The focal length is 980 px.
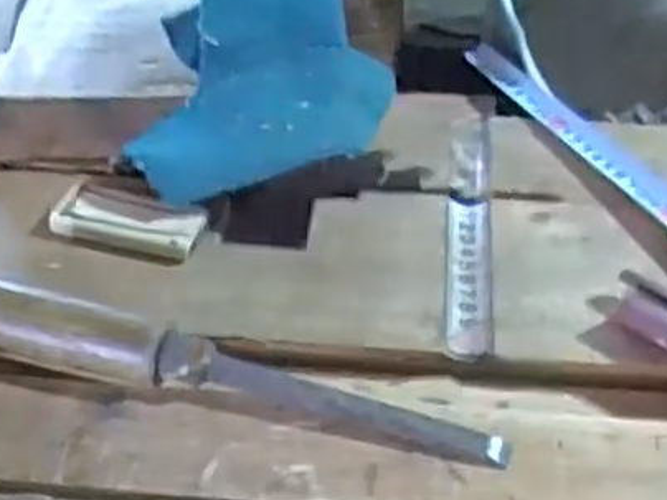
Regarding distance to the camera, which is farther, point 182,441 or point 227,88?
point 227,88

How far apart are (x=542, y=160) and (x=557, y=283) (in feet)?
0.334

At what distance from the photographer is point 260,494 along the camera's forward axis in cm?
39.1

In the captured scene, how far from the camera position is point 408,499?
38.9 cm

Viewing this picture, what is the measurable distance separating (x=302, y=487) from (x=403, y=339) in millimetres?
90

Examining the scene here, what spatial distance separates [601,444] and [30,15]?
0.417 meters

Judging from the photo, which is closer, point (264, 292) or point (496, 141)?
point (264, 292)

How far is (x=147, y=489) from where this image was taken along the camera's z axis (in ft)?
1.292

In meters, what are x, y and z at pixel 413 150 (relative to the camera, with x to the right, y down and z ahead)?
(0.046, -0.057, 0.559)

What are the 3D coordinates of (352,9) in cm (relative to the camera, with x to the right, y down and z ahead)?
(1.4, -17.4, 70.4)

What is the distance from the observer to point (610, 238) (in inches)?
19.69

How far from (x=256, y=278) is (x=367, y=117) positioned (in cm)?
10.5

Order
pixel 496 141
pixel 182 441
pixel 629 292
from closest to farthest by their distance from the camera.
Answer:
pixel 182 441 → pixel 629 292 → pixel 496 141

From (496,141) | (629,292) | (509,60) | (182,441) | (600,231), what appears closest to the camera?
(182,441)

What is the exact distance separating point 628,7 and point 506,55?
8.31 inches

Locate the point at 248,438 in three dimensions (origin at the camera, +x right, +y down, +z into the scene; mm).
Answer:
(-35, 79, 411)

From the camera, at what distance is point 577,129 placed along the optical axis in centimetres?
57.6

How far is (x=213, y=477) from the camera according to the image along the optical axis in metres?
0.397

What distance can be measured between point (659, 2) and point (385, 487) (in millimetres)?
522

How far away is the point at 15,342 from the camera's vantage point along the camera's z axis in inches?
17.08

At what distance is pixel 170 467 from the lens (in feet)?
1.312

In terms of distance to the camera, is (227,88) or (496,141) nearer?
(227,88)

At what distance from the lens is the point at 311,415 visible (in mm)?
422
